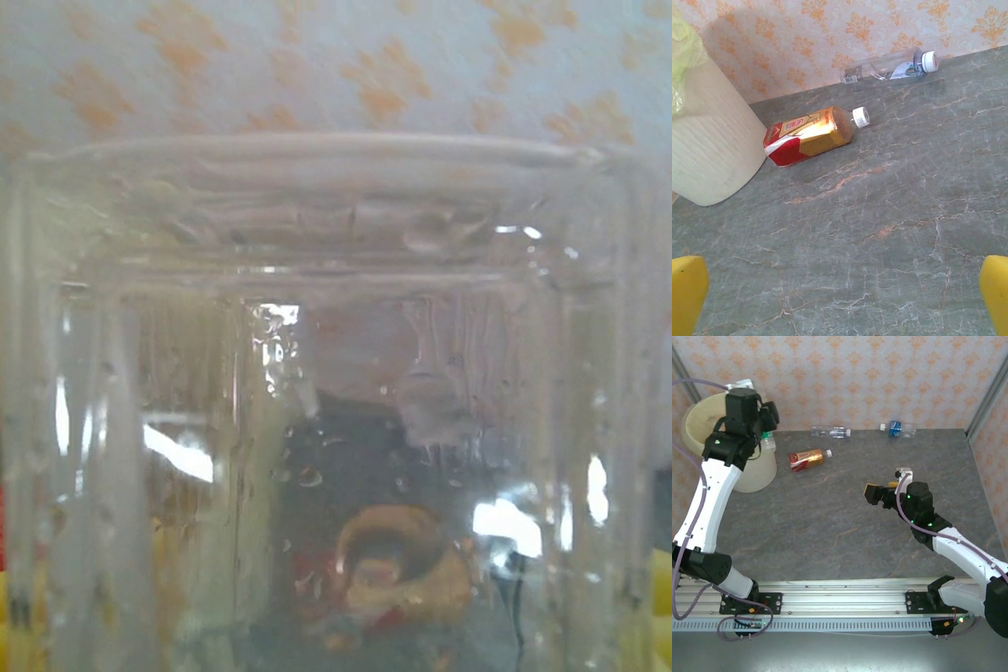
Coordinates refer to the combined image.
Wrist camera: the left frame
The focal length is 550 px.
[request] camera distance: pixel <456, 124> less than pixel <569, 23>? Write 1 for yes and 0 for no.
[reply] 0
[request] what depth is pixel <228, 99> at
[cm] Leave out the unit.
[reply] 39.9
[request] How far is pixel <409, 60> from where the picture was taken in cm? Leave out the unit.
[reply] 36.1
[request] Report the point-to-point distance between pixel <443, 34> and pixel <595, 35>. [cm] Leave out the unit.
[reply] 9.2
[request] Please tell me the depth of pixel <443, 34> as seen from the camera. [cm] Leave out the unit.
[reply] 34.7
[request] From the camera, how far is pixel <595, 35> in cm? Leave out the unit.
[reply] 33.5
